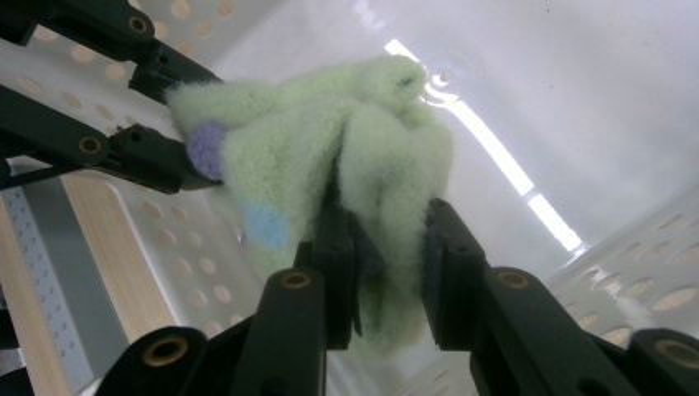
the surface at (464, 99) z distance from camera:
16.3 cm
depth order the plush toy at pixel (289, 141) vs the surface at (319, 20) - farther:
the surface at (319, 20)
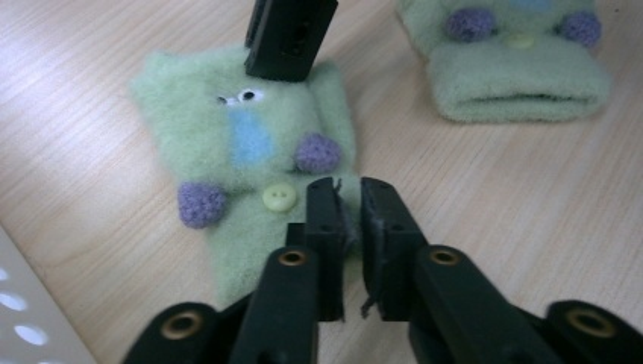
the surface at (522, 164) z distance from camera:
12.3 cm
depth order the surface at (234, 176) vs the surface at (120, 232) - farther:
the surface at (120, 232)
